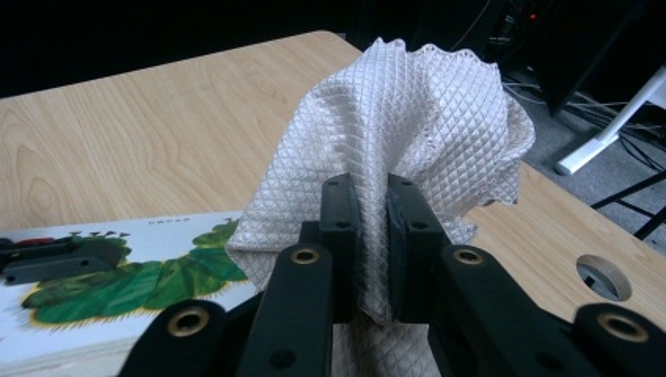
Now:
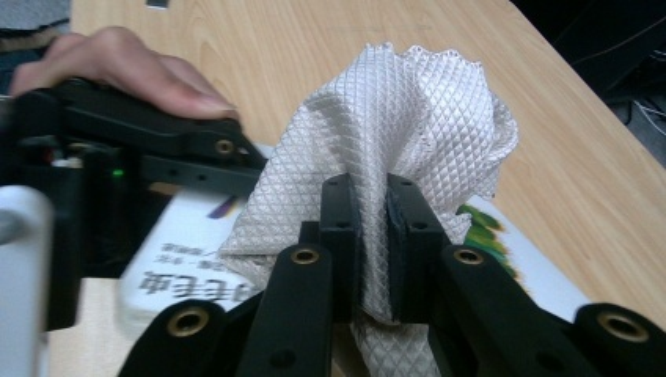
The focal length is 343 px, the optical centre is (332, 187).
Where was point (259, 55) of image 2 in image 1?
[84, 142]
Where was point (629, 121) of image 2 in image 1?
hidden
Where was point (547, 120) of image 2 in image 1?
hidden
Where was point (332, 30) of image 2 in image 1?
[160, 99]
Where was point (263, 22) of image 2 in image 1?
[86, 111]
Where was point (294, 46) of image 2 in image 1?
[121, 124]
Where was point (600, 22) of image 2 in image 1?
[440, 26]
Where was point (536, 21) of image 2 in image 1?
[392, 37]
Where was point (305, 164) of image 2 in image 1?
moved
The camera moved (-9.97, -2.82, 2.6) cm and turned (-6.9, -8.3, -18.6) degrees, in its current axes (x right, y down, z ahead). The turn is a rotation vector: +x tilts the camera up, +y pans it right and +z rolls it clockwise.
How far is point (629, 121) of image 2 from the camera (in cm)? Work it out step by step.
Same point in image 1: hidden, so can't triangulate
Depth ≈ 147.4 cm
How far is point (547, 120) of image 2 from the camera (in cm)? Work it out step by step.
Same point in image 1: hidden, so can't triangulate
Depth ≈ 40.0 cm
